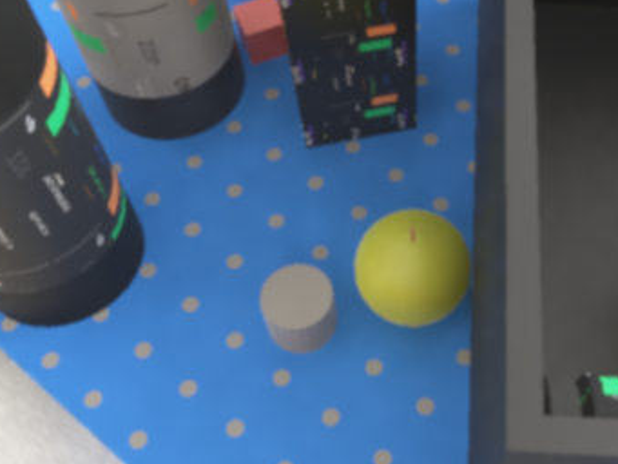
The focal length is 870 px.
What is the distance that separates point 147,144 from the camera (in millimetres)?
540

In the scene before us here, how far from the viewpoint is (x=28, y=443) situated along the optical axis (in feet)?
4.383

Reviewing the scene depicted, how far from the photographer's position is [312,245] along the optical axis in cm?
49.1

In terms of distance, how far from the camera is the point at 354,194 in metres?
0.506

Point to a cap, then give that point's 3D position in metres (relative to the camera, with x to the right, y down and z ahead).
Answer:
[299,309], at (-0.004, 0.038, 0.439)

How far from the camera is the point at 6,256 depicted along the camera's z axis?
0.418 m

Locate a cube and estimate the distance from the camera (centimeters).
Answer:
(260,29), 54.3 centimeters

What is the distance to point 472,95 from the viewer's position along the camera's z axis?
535mm

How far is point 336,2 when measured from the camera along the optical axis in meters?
0.428
